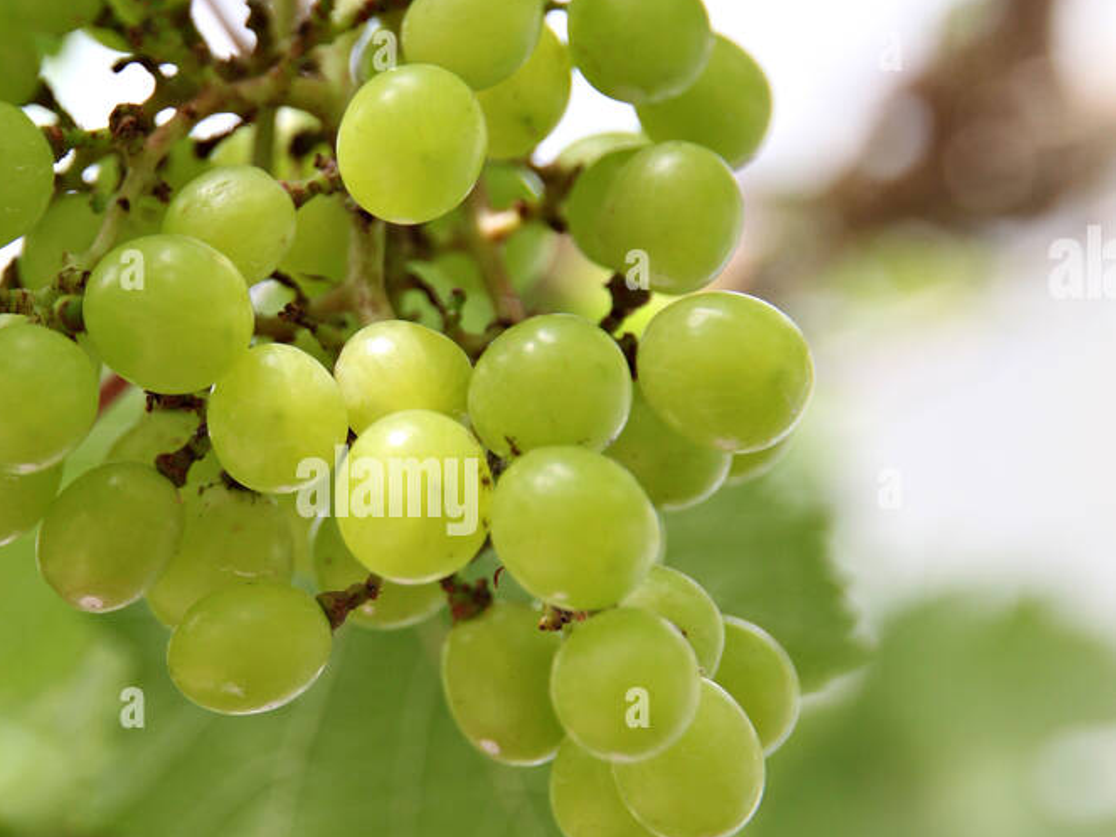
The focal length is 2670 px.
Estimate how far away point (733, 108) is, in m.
0.289
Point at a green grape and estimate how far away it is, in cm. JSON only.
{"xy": [726, 369], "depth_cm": 25.6}
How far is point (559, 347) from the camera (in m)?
0.252
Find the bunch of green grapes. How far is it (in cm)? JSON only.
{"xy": [356, 329], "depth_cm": 26.8}
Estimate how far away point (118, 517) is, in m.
0.256
